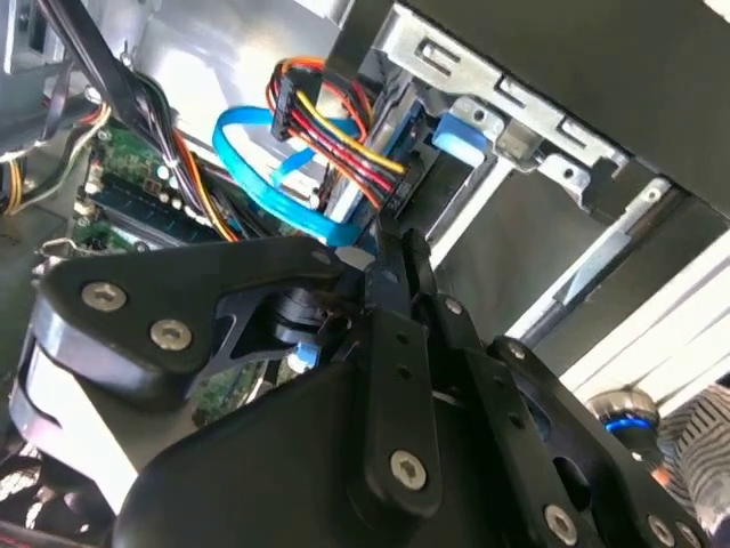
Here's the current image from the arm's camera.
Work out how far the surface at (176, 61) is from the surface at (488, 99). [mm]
~235 mm.
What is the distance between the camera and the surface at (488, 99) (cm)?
~12.7 cm.
